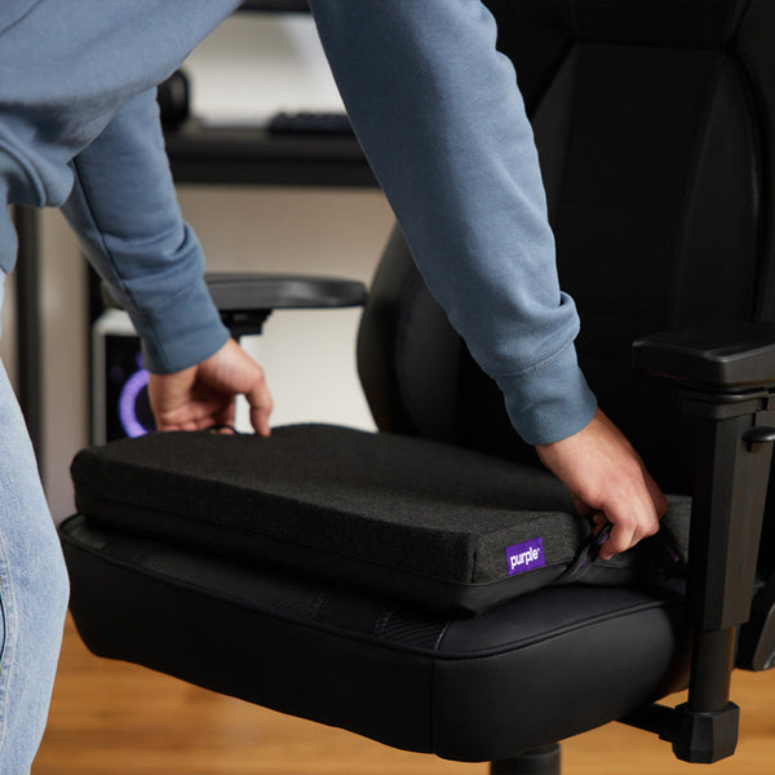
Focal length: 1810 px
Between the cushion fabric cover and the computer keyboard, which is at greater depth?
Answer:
the computer keyboard
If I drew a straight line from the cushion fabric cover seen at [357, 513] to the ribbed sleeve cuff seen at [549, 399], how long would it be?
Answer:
0.22 m
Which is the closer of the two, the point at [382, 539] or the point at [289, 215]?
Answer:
the point at [382, 539]
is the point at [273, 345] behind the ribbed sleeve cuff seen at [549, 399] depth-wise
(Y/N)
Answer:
Y
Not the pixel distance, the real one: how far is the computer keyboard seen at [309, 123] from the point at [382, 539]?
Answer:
1.58 m
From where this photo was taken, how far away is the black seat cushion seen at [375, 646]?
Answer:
1.75 m
